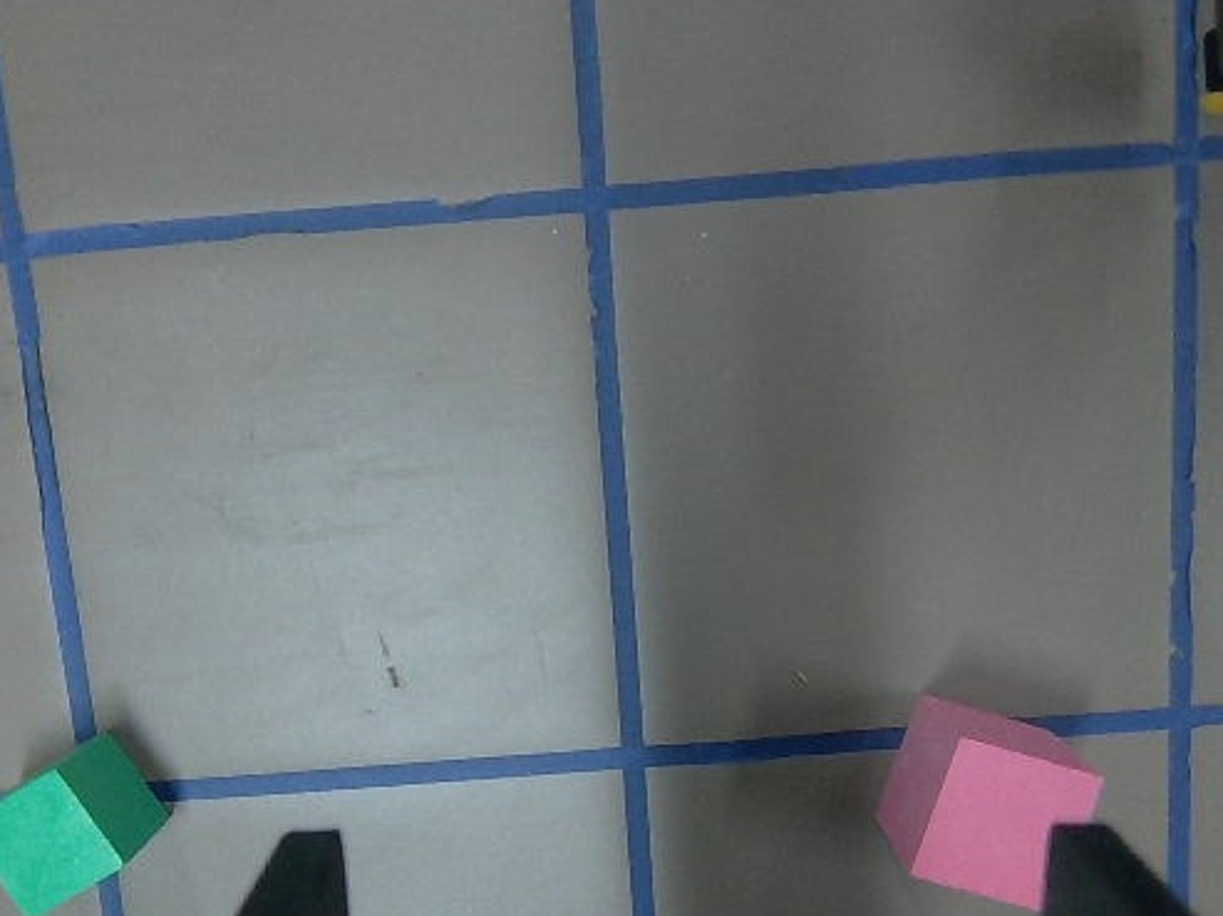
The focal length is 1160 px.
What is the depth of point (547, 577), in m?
0.495
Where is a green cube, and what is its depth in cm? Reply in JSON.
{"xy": [53, 837], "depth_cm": 45.9}
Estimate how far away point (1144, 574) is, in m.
0.493
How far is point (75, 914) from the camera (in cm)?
52.1
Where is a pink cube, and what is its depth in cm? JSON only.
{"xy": [978, 788], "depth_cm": 44.5}
